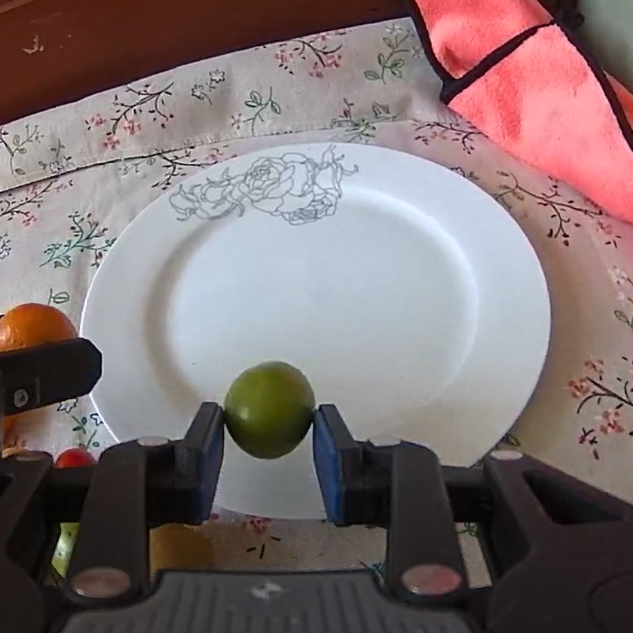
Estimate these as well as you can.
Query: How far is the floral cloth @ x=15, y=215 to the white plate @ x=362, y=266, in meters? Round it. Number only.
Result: 0.23
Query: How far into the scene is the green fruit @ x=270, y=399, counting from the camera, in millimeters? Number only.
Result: 140
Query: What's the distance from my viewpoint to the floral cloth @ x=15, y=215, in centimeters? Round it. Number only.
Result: 35
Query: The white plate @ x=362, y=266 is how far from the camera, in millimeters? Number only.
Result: 257
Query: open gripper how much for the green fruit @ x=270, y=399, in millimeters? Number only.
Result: 25
